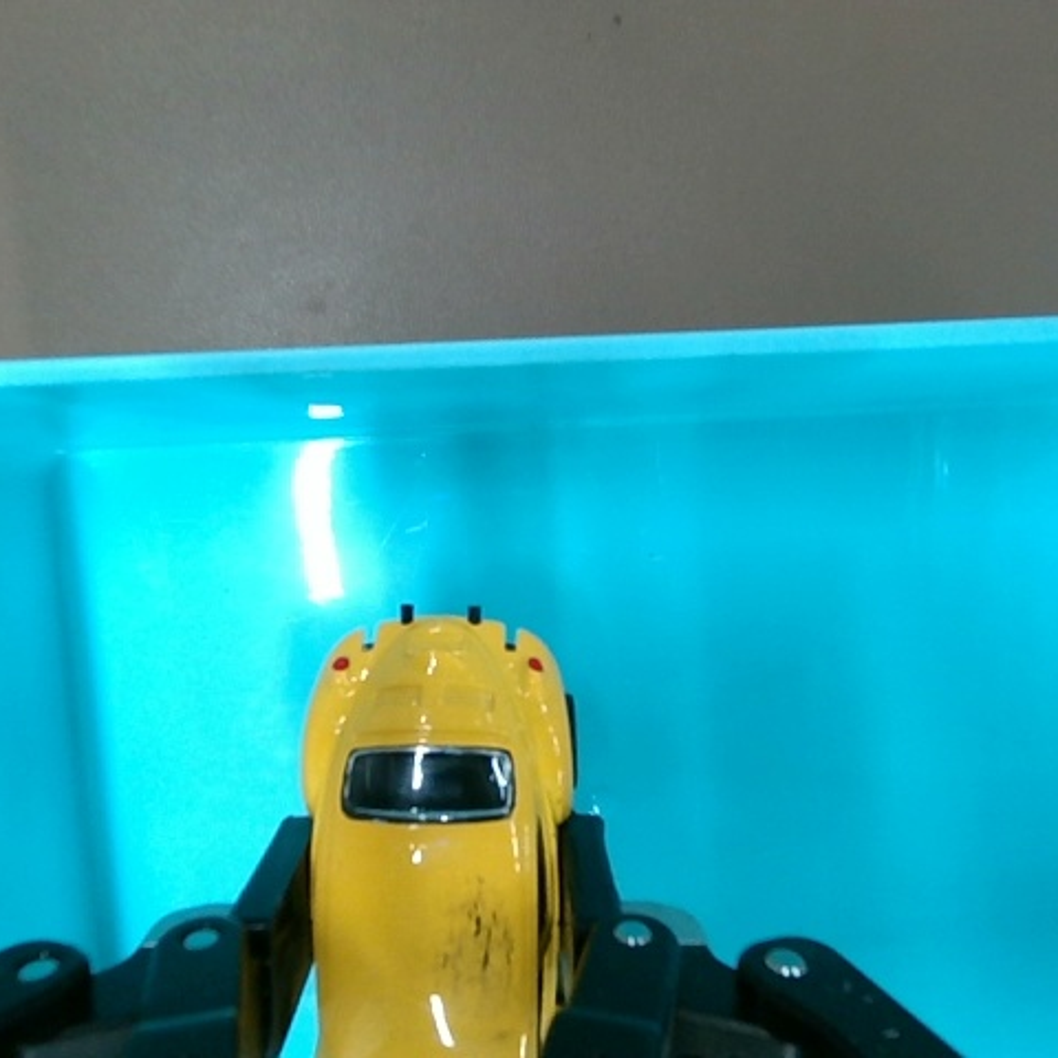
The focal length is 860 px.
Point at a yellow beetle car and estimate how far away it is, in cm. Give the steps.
Position in the image: (437, 739)
Edge pixels: (314, 832), (556, 832)
Size in the image = 556 - 314 = 242 px
True size: about 3.8 cm
Distance from the camera = focal length * true size / size in the image = 860 * 3.8 / 242 = 13.5 cm
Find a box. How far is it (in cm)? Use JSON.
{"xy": [849, 578], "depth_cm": 24.7}
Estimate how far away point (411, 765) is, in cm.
13.1
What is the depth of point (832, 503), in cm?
24.4
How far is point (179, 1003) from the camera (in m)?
0.10
